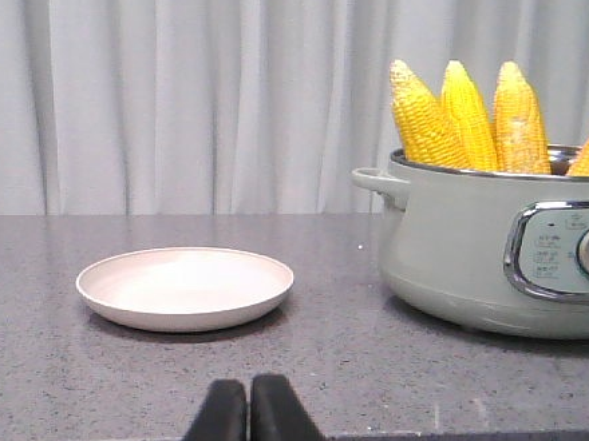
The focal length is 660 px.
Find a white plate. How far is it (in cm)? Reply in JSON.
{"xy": [161, 289], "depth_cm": 62.3}
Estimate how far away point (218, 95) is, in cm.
96.9
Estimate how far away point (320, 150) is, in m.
0.99
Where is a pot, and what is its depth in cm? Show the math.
Position in the image: (553, 255)
Edge pixels: (520, 174), (520, 334)
Apparent size = 334 - 174 = 160 px
Actual size ≈ 12.1 cm
Distance = focal length · actual size / apparent size = 660 · 12.1 / 160 = 49.9 cm
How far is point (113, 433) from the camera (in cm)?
39.4
